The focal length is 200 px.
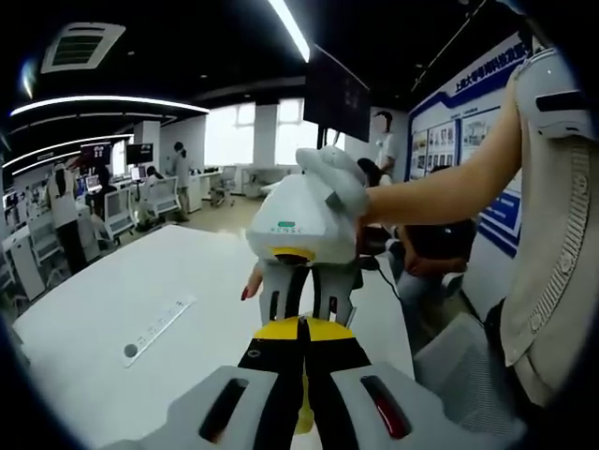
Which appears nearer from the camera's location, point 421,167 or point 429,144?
point 429,144

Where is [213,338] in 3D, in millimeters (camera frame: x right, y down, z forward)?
(-202, 256, 363)

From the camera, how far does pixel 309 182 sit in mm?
121

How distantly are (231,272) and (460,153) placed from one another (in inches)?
103.98

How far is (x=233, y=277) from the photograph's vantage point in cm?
60.6

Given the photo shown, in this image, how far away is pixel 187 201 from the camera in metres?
3.412

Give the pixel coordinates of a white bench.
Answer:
[112,310]

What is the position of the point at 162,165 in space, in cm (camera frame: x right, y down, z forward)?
(-464.1, -197.2, 511.7)

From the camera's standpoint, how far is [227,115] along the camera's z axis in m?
4.616

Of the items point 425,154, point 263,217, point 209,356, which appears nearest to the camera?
point 263,217

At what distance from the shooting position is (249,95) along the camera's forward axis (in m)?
3.924

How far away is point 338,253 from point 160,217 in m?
3.421

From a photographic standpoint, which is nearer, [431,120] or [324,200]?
[324,200]

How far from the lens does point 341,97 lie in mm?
777

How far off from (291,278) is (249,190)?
4.837 meters

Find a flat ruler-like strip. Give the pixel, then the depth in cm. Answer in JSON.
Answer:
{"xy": [157, 328], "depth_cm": 34.3}

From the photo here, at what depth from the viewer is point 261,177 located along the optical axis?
479.8 centimetres

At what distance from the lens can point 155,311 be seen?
39.4 centimetres

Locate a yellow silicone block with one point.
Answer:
[304, 412]

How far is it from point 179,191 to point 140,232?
1.061m
